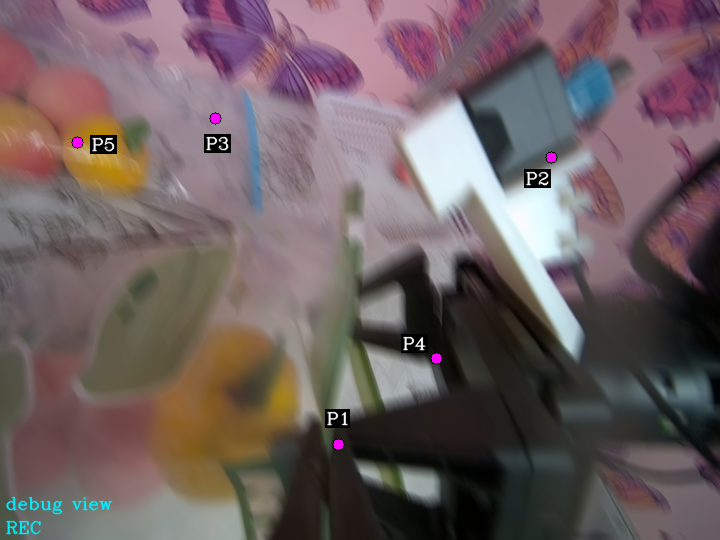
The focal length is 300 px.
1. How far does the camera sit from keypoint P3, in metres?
~0.433 m.
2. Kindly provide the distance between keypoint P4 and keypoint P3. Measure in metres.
~0.448 m.
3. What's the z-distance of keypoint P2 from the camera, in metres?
~0.095 m.
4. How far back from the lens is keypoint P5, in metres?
~0.246 m.
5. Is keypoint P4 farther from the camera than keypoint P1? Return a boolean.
True
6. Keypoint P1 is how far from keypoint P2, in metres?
~0.097 m.
